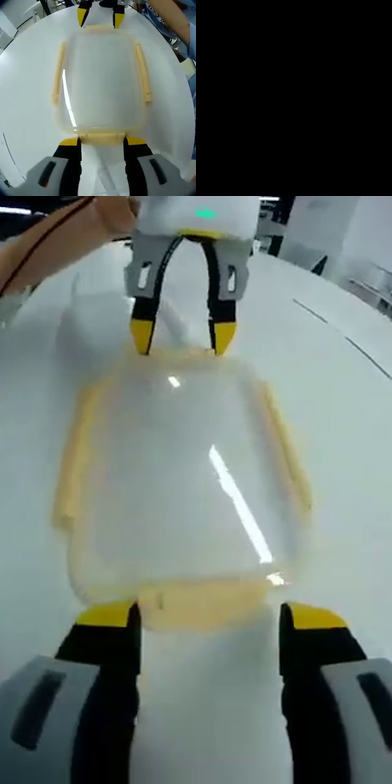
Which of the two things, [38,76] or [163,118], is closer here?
[163,118]

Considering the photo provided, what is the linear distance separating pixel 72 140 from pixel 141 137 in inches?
4.08

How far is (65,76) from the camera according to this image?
0.450ft

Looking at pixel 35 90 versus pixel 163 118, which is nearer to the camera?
pixel 163 118

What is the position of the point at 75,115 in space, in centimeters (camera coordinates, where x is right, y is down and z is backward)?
(-3.5, 2.6, -12.7)

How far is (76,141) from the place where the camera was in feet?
0.29

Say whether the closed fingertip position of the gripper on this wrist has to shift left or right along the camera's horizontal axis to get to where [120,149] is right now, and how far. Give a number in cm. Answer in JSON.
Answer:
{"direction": "right", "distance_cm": 3.3}

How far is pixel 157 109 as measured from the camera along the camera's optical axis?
0.12 metres

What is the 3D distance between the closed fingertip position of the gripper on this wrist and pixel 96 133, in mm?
6

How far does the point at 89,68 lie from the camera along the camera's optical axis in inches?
5.38

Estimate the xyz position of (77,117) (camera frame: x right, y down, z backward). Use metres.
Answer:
(-0.031, 0.029, -0.127)

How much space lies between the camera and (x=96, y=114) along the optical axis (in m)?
0.13

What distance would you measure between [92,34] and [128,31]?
8.5 cm

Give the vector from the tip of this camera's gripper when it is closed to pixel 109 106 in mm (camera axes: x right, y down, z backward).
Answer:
(15, -38, -2)

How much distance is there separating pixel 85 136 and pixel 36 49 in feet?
0.78

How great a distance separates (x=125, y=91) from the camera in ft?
0.42

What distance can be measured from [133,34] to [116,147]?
0.761 feet

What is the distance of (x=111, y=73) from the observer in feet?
0.44

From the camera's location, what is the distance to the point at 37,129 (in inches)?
4.99

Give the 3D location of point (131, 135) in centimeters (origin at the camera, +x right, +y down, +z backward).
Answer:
(5.2, 5.7, -11.8)

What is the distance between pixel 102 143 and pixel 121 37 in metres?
0.20

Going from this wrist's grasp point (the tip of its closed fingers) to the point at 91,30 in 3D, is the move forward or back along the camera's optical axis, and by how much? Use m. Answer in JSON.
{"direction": "forward", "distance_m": 0.028}

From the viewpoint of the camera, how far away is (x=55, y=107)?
131 mm

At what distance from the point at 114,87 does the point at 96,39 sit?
0.11 metres
